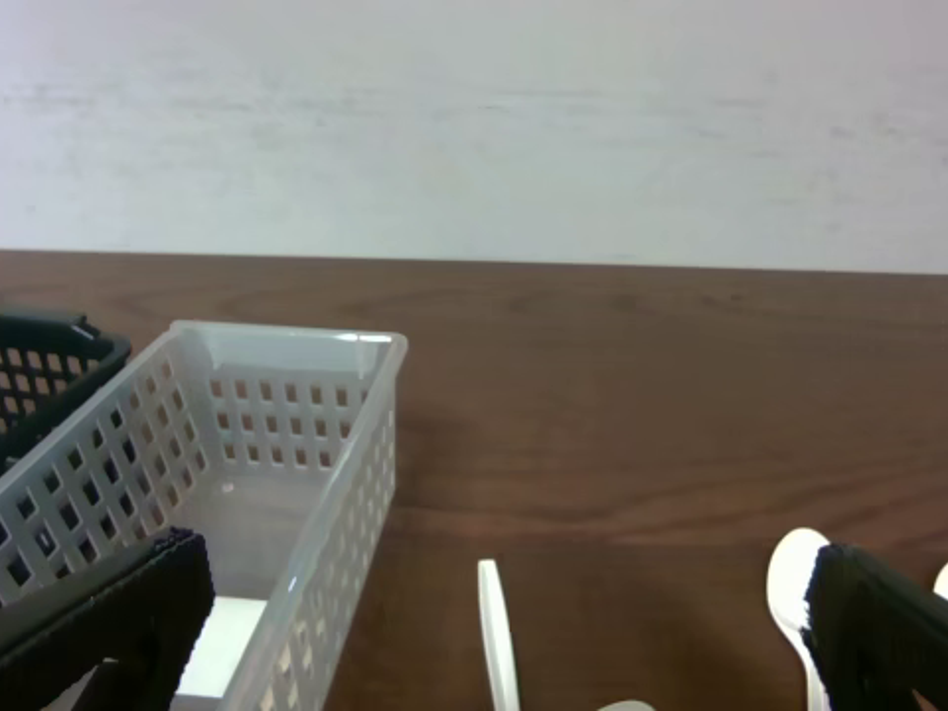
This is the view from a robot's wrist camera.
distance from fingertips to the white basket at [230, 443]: 29.9cm
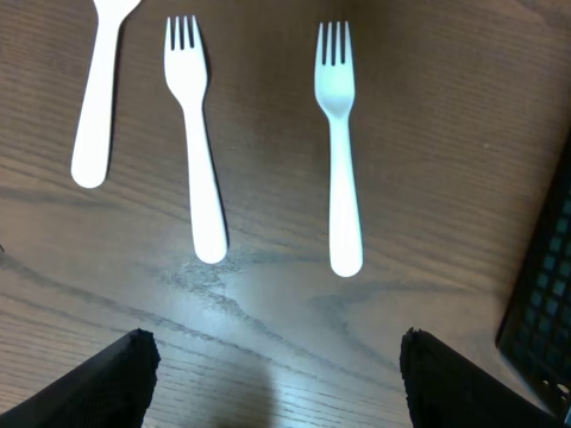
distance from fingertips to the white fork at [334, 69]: 19.7cm
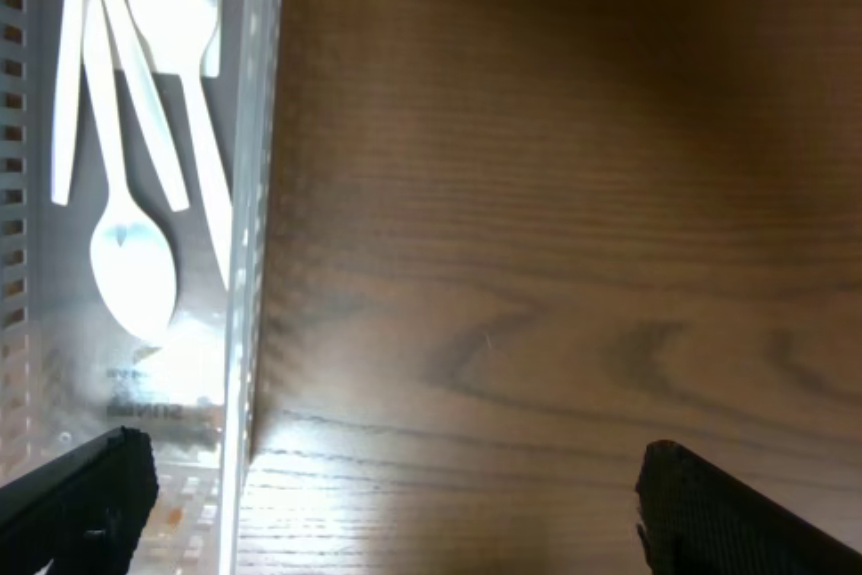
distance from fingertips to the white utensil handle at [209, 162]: 20.2cm
